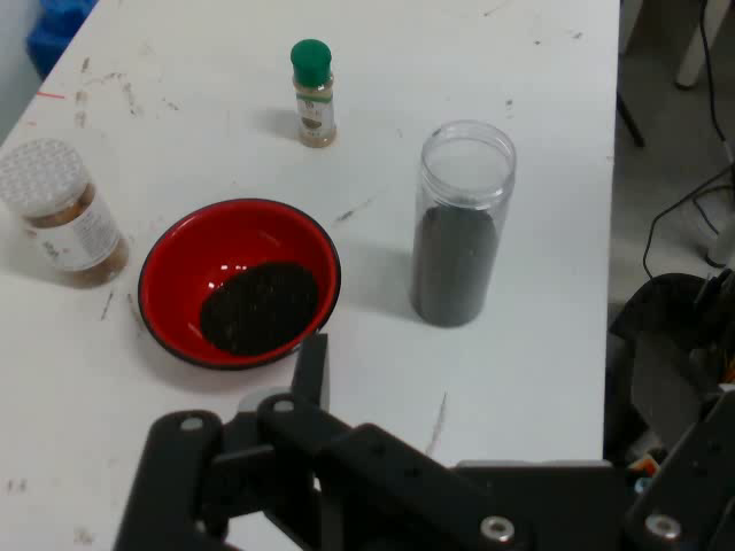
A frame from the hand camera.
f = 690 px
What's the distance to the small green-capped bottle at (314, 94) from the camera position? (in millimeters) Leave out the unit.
633
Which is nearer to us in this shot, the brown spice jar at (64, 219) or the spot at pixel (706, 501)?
spot at pixel (706, 501)
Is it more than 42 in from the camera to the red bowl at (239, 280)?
No.
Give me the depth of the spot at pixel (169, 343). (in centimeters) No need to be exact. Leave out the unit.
51
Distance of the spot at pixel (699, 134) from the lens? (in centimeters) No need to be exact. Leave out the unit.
142
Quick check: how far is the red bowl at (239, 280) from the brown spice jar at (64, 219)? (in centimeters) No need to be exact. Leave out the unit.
14
